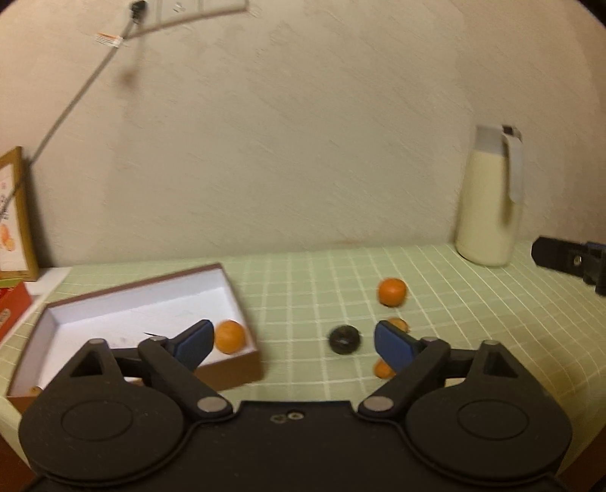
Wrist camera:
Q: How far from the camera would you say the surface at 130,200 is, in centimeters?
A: 51.3cm
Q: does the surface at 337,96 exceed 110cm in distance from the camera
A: No
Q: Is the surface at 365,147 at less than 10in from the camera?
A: No
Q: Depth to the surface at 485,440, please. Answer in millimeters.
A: 40mm
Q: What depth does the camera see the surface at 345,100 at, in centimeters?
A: 45.5cm
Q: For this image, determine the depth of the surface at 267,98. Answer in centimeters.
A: 45.0cm
